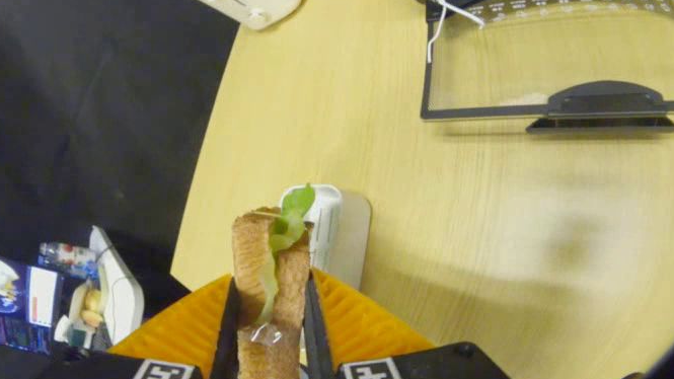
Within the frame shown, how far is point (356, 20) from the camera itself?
1.211 feet

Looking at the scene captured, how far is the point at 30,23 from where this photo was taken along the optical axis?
1.338 ft

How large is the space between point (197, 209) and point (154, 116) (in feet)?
1.187

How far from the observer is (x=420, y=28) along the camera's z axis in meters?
0.307

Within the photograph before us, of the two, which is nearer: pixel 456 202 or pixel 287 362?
pixel 287 362

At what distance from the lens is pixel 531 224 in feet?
0.751

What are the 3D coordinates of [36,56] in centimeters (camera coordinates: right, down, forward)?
(-66.3, -33.3, 45.6)

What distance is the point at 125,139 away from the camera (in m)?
0.697

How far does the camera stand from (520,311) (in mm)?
220

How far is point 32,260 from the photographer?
57.9 cm

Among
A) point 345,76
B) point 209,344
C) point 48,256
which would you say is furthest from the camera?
point 48,256

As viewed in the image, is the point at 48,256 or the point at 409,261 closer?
the point at 409,261

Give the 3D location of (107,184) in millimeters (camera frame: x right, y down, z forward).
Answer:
(-572, 1, 697)

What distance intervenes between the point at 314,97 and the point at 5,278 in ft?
2.862

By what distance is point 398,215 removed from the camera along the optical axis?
31.4 cm

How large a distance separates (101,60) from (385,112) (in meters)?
0.696

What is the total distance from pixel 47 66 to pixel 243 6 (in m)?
0.527
